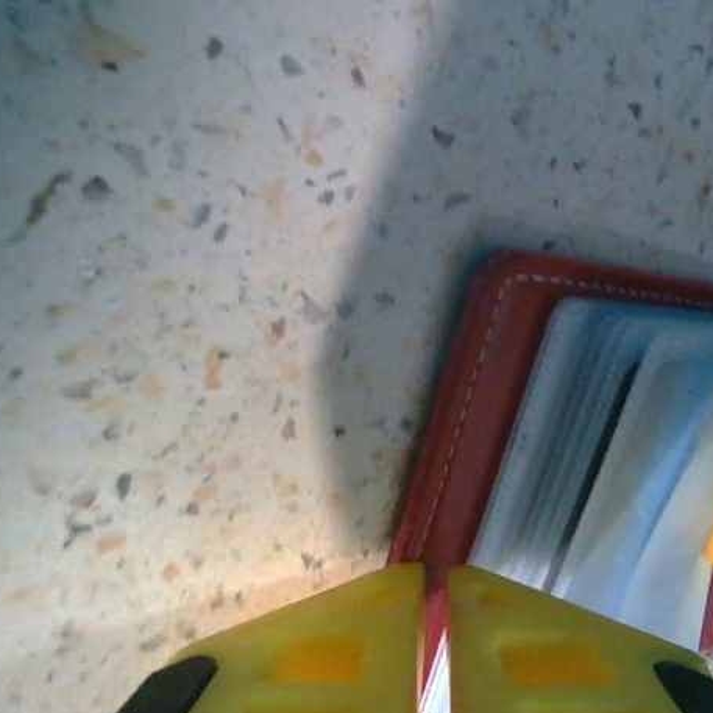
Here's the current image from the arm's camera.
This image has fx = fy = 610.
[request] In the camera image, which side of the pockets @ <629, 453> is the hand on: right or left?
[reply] left
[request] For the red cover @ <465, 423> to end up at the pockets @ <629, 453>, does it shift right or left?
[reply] right
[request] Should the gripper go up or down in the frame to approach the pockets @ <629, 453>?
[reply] up
